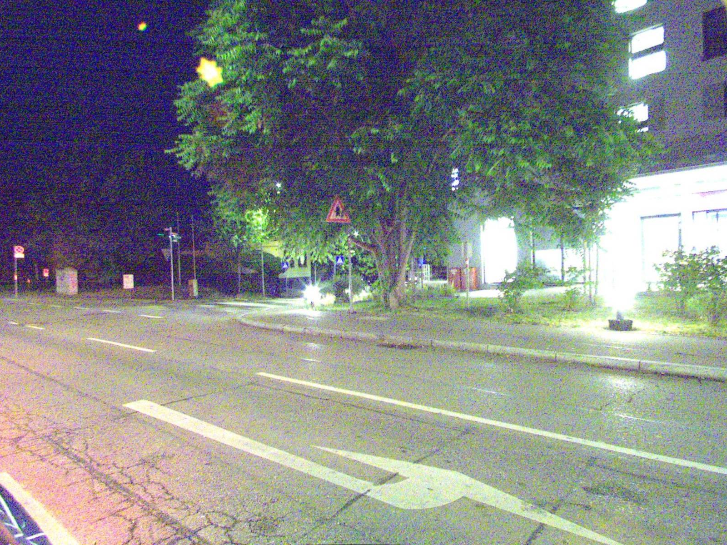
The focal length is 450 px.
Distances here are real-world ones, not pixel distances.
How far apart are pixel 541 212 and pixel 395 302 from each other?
15.8 ft

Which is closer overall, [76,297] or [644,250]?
[644,250]

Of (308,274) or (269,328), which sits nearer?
(269,328)

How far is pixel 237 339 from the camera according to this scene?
9705mm

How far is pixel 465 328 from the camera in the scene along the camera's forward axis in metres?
9.39

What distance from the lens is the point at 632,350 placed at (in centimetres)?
690

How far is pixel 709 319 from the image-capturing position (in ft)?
31.5

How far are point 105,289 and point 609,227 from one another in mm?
30441

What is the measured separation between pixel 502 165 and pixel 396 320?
13.9 ft

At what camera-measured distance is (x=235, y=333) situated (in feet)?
35.3

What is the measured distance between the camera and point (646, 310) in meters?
11.3

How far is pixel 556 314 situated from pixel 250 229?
23071 mm

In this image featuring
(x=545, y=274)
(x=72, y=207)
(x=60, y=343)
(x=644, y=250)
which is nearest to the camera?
(x=60, y=343)

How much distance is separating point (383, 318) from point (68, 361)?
6.65 meters

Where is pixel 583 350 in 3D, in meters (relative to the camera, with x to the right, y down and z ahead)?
(3.40, 1.18, 7.06)

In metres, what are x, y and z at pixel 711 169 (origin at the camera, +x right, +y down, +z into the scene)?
(11.73, -3.37, 15.40)

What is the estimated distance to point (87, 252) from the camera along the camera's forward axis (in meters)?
28.0

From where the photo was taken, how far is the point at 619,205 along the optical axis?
11826mm

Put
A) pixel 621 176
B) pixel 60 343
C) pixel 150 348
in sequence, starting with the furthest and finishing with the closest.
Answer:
pixel 621 176 > pixel 60 343 > pixel 150 348

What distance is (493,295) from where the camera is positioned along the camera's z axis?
19496mm

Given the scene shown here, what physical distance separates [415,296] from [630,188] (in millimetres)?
7931

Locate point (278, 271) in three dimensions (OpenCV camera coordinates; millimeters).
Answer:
(-7428, -68, 39732)

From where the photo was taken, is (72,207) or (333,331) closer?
(333,331)
